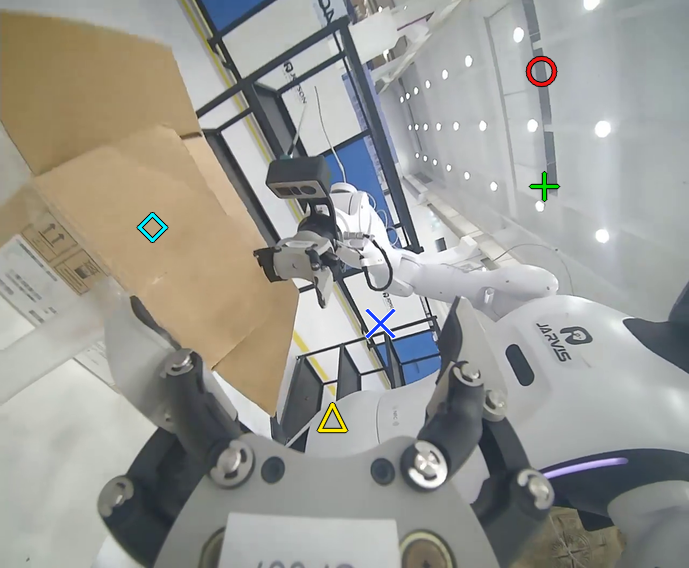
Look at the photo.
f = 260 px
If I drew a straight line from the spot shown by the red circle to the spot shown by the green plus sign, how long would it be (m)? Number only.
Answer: 1.77
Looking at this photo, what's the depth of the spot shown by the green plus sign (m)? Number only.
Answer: 4.27
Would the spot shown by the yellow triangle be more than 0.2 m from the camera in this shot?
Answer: yes
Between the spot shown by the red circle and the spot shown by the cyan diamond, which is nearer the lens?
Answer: spot shown by the cyan diamond
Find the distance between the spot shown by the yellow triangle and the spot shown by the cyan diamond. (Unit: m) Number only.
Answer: 0.49
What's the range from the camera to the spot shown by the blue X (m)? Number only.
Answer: 4.02
